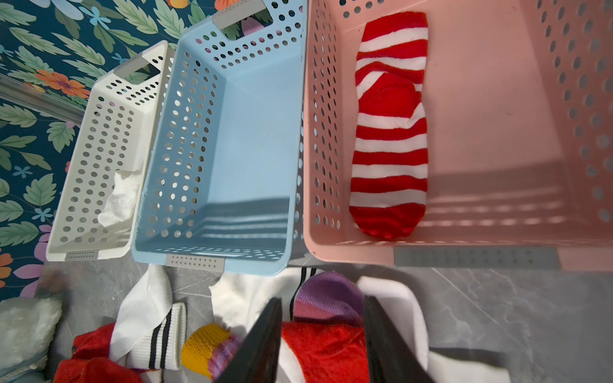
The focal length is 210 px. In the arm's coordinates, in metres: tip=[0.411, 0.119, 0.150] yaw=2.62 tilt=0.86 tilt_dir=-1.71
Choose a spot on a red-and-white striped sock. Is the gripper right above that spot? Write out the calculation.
Red-and-white striped sock: at (390, 154)
Going straight down, the gripper lands at: (370, 284)
Error right in the image ~ 0.030 m
Error up in the image ~ 0.118 m
Image right, in the arm's axes = (cos(yaw), sin(yaw)) = (cos(2.62), sin(2.62)) = (-0.867, 0.498)
Image up, in the arm's axes = (-sin(yaw), cos(yaw)) = (-0.498, -0.867)
Move = error right * image right + error up * image up = 0.030 * (-0.867, 0.498) + 0.118 * (-0.498, -0.867) = (-0.085, -0.087) m
Target = tip + move = (0.411, 0.119) + (-0.085, -0.087) = (0.326, 0.032) m
Length of the move = sqrt((-0.085)**2 + (-0.087)**2) = 0.122 m
Lined up (within 0.02 m)? 0.122 >= 0.02, so no
